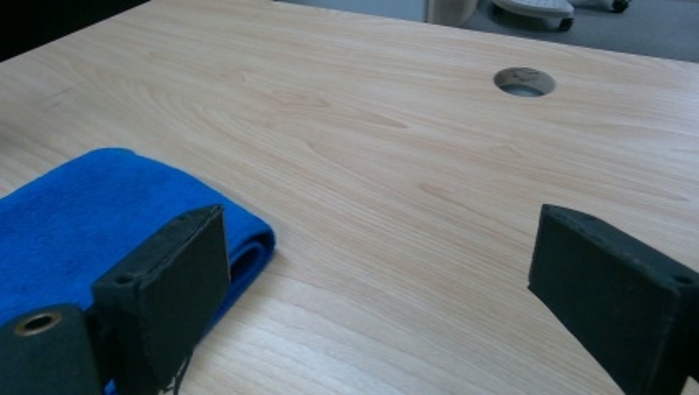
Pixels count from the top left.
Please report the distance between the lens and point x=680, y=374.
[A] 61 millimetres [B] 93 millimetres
[A]
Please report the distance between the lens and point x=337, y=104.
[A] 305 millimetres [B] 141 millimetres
[A]
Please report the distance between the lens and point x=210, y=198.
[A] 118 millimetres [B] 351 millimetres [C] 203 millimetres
[C]
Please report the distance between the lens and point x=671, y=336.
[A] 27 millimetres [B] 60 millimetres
[B]
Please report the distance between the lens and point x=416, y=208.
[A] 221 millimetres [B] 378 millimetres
[A]
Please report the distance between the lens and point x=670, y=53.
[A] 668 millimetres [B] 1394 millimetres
[B]
